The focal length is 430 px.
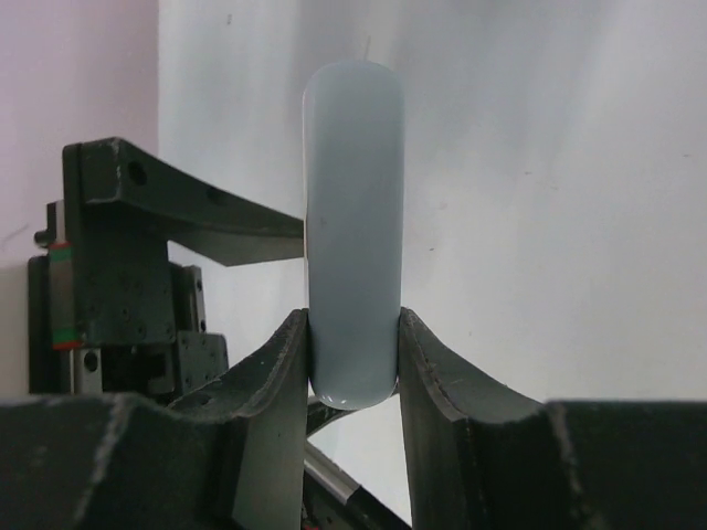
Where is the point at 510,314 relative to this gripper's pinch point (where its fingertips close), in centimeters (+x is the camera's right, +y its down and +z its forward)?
(8.7, 0.9, 9.2)

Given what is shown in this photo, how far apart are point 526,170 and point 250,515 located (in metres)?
0.203

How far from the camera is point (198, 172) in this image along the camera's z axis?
40.8 cm

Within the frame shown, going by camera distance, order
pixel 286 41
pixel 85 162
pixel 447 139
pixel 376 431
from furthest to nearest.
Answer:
pixel 376 431, pixel 286 41, pixel 447 139, pixel 85 162

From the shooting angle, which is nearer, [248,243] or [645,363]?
[248,243]

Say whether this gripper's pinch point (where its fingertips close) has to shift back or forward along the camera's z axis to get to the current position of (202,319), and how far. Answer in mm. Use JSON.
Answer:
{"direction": "forward", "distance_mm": 51}

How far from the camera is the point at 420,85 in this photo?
0.247 meters

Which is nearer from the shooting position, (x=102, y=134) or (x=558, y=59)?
(x=558, y=59)

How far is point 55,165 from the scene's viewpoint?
0.414 m

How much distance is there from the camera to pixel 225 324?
0.433 m

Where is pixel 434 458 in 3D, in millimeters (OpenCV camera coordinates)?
(14, 36, 80)

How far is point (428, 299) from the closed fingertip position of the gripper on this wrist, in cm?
13.3

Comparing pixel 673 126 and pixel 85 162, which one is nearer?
pixel 85 162

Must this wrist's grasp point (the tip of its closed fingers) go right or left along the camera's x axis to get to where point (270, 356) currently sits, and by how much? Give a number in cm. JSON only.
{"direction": "left", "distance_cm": 1.9}

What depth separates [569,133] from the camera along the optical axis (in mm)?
203

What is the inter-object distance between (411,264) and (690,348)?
5.85 inches

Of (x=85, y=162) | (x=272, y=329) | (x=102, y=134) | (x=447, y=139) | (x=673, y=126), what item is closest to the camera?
(x=85, y=162)

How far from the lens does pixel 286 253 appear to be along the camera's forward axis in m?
0.202

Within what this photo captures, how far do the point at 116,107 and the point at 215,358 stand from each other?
0.359 metres

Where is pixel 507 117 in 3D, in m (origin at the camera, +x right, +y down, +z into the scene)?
(0.076, -0.077, 0.220)

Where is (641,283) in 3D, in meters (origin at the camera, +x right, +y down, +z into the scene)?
(0.131, 0.007, 0.198)

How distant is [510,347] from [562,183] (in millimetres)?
94

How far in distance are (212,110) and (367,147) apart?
0.300 metres

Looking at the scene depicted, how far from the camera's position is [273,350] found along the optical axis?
10.3cm

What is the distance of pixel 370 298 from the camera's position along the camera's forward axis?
126 mm

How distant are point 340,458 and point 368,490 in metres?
0.034

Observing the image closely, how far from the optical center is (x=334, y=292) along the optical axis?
0.127 metres
